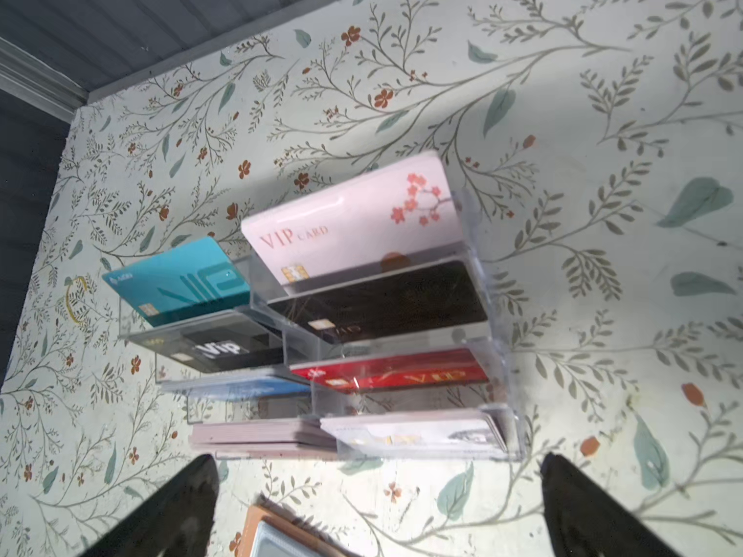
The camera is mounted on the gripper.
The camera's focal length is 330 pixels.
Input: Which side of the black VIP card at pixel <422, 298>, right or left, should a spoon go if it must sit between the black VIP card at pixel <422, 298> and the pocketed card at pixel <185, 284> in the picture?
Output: Left
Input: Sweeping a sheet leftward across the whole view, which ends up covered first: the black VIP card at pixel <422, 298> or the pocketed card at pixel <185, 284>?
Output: The black VIP card
